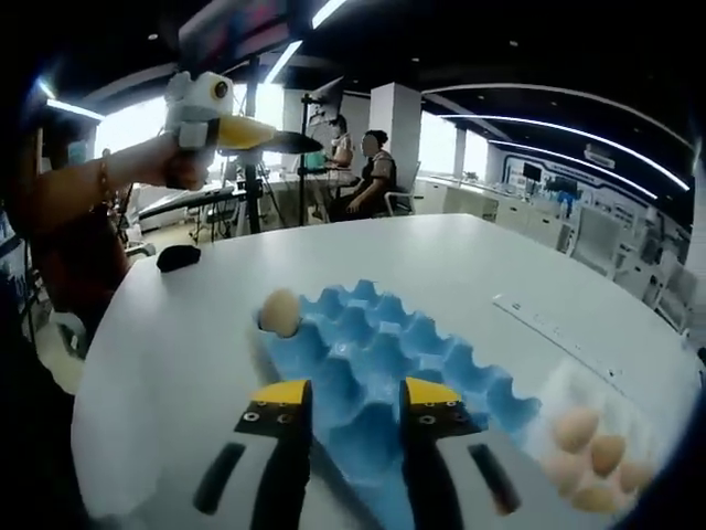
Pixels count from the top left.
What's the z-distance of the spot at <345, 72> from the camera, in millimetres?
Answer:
2963 millimetres
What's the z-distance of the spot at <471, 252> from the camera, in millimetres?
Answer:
487 millimetres
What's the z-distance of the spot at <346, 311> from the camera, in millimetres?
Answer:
219 millimetres
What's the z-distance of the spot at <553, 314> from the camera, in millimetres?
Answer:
268 millimetres
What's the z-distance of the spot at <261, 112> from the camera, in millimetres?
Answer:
3191 millimetres
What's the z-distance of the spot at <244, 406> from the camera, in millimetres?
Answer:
144 millimetres
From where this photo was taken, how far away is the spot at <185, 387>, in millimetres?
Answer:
144 millimetres
